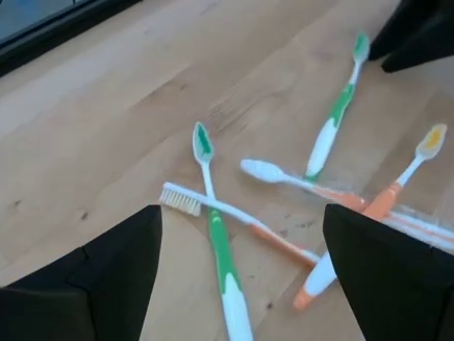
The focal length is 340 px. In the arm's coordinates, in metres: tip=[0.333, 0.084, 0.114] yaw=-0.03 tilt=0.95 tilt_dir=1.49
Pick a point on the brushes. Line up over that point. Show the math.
Brushes: pixel (215, 214)
Spot straight below the gripper: (212, 298)
Gap right in the picture: about 0.001 m
Gap up in the picture: about 0.055 m
Picture right, in the arm's axes = (cos(yaw), sin(yaw)) = (cos(-0.03), sin(-0.03)) = (1.000, -0.030)
Picture up, in the arm's axes = (-sin(yaw), cos(yaw)) = (0.030, 1.000)
Move = gap right * picture right + gap up * picture up = 0.001 * (1.000, -0.030) + 0.055 * (0.030, 1.000) = (0.003, 0.055) m
New position = tip + move = (0.333, 0.084) + (0.003, 0.055) = (0.336, 0.139) m
Length of the move = sqrt(0.003^2 + 0.055^2) = 0.055 m
Lined up already (within 0.02 m)? 0.055 >= 0.02, so no
